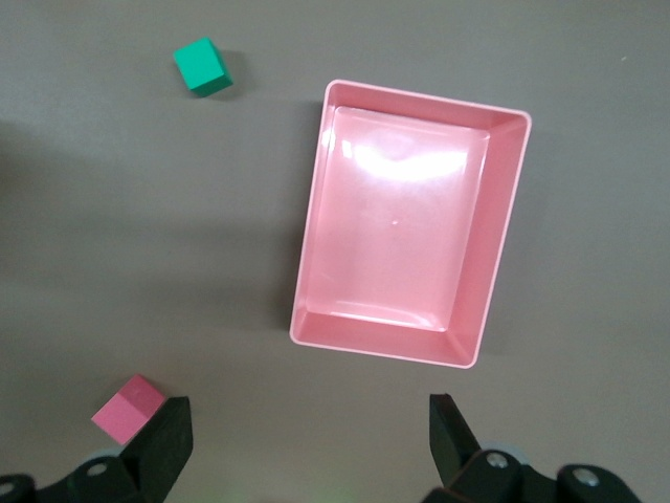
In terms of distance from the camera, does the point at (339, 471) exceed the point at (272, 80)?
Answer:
yes
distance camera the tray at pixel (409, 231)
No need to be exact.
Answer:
58 cm
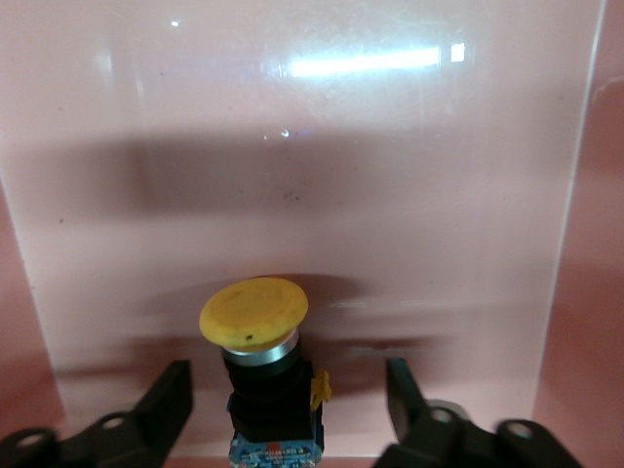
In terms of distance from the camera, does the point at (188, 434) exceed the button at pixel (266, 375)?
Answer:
yes
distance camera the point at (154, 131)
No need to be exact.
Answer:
14 cm
